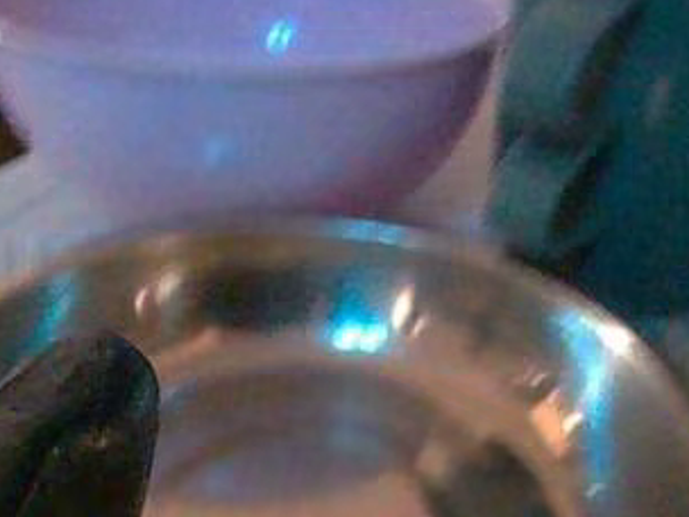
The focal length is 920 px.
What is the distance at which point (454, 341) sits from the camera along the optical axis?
0.187 meters

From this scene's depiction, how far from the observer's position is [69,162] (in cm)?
22.4

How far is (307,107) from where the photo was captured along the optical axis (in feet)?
0.661

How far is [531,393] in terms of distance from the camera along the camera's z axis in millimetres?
176

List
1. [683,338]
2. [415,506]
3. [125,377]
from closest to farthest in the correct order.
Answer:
[125,377] → [415,506] → [683,338]

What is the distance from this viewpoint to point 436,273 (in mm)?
188

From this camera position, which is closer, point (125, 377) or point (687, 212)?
point (125, 377)

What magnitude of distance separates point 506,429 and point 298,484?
0.136 feet

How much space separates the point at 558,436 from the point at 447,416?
23 millimetres

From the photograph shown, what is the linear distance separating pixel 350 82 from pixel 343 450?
0.257 feet

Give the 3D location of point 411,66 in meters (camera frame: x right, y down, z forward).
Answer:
(0.015, -0.041, 0.202)

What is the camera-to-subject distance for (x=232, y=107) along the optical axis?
0.199m

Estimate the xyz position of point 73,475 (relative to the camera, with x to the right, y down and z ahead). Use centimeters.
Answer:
(-2.2, 1.8, 7.4)

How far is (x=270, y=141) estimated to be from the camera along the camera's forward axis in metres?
0.205

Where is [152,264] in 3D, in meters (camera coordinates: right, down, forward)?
(-0.038, 0.001, 0.185)

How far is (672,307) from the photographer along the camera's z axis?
8.54 inches

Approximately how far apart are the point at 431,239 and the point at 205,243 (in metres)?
0.046

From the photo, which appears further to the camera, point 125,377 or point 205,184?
point 205,184

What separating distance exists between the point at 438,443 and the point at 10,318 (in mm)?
84

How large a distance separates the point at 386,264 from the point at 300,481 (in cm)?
4.8

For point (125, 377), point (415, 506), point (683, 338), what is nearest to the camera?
point (125, 377)

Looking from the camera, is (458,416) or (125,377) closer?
(125,377)

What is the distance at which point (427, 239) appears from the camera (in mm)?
188
